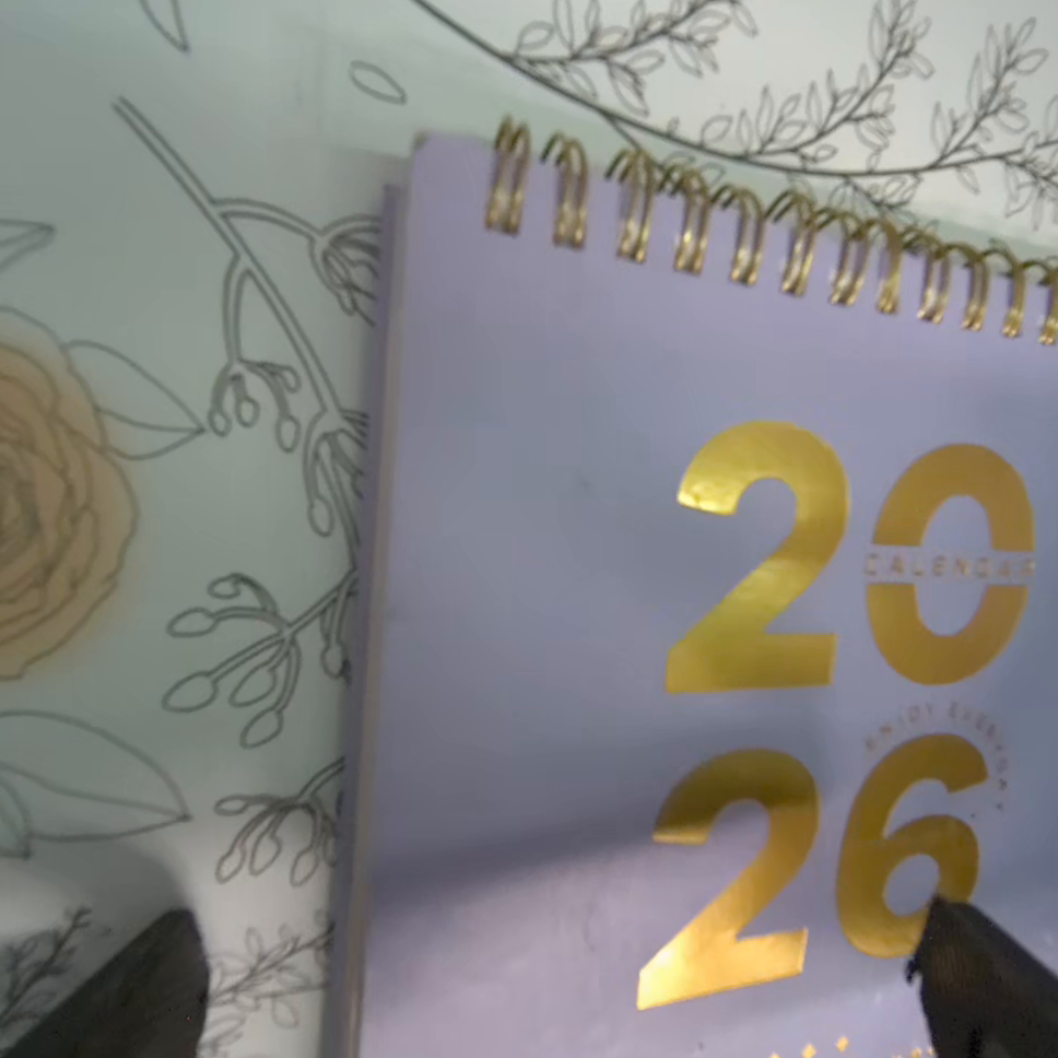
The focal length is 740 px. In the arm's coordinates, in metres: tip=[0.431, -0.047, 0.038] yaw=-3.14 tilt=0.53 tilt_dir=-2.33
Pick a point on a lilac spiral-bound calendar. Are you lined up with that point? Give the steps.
Lilac spiral-bound calendar: at (790, 495)
Going straight down, the gripper lands at: (513, 865)
Offset right in the picture ≈ 0.047 m
Offset up in the picture ≈ 0.052 m
Picture right, in the arm's axes = (cos(yaw), sin(yaw)) = (cos(-3.14), sin(-3.14)) = (-1.000, -0.002)
Picture up, in the arm's axes = (-sin(yaw), cos(yaw)) = (0.002, -1.000)
Move = offset right * picture right + offset up * picture up = 0.047 * (-1.000, -0.002) + 0.052 * (0.002, -1.000) = (-0.047, -0.052) m
Goal = tip + move = (0.431, -0.047) + (-0.047, -0.052) = (0.384, -0.099) m
Distance to move = sqrt((-0.047)^2 + (-0.052)^2) = 0.070 m
Lined up (within 0.02 m)? 0.070 >= 0.02, so no
